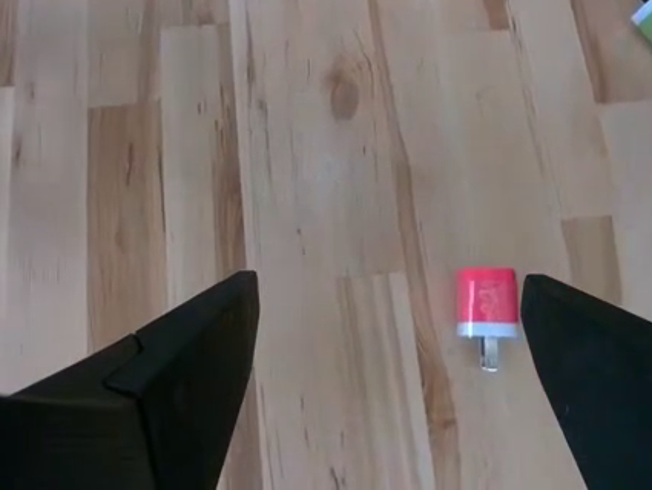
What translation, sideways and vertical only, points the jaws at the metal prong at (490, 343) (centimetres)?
6.3 centimetres right, 9.0 centimetres down
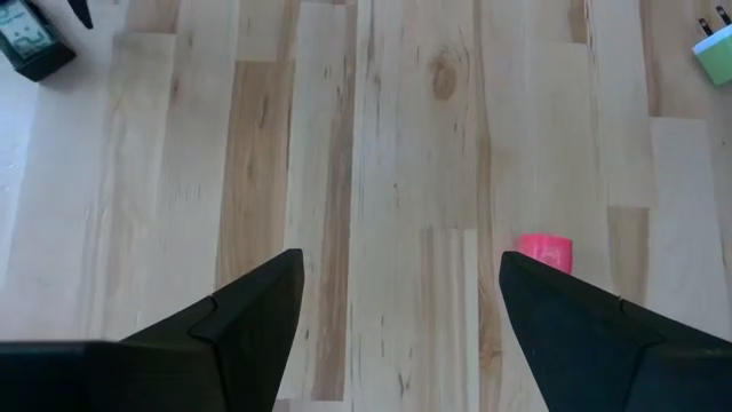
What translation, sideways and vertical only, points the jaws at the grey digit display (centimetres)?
24.5 centimetres left, 8.1 centimetres up
